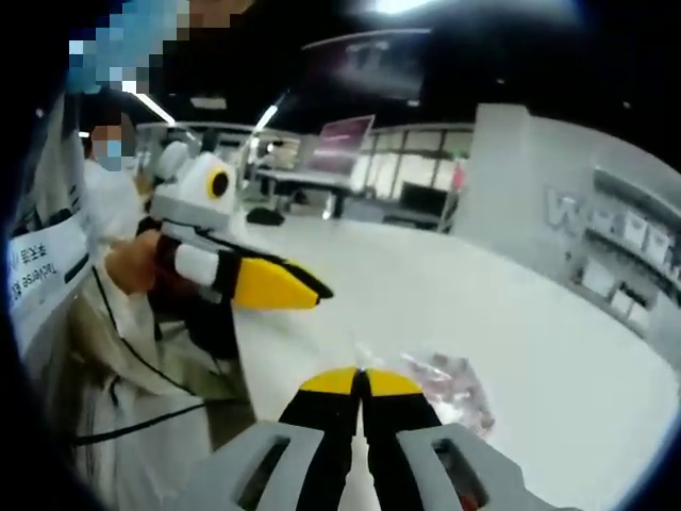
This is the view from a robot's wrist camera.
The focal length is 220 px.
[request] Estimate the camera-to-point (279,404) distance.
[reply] 0.116 m
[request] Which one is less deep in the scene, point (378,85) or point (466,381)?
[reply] point (466,381)
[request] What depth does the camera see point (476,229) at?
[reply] 2.559 m
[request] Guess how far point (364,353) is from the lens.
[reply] 0.183 m
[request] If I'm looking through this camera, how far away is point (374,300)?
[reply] 0.278 m
